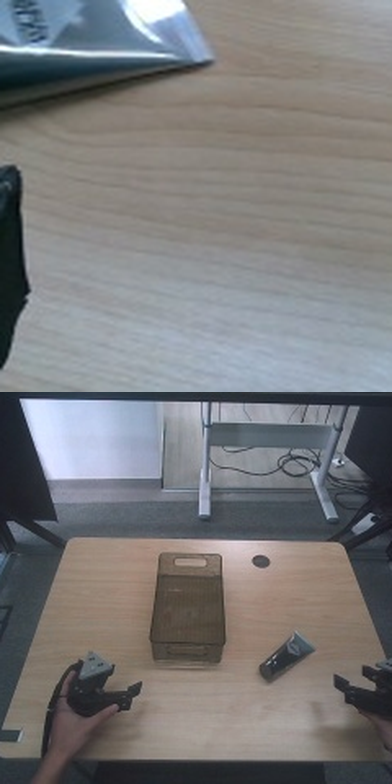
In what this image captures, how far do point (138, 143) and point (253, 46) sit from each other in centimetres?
5.5

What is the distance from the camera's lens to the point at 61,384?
0.504 ft

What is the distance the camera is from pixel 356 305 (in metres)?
0.161

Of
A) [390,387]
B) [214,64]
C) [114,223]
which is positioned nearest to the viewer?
[390,387]

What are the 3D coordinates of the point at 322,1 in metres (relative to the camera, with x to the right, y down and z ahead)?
(0.045, -0.070, 0.221)

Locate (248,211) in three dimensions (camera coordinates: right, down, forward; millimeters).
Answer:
(15, 4, 177)

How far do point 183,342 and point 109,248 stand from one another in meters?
0.034

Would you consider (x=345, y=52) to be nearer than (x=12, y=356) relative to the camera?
No

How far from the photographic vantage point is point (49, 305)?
165mm

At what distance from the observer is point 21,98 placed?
0.630 feet

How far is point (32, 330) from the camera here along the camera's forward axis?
0.529ft

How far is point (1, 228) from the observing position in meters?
0.087

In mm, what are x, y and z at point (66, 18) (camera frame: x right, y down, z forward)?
(-43, -58, 199)

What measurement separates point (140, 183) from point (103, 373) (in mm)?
57

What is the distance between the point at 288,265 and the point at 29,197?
7.8 centimetres

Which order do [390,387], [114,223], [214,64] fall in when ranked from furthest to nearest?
[214,64] > [114,223] > [390,387]

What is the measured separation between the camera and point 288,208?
17.7cm

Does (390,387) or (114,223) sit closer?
(390,387)

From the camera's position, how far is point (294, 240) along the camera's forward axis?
0.564 feet

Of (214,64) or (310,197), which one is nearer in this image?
(310,197)

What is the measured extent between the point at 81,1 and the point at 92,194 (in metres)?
0.069

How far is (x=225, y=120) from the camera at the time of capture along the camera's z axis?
0.195 meters

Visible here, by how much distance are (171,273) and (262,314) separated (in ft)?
0.086
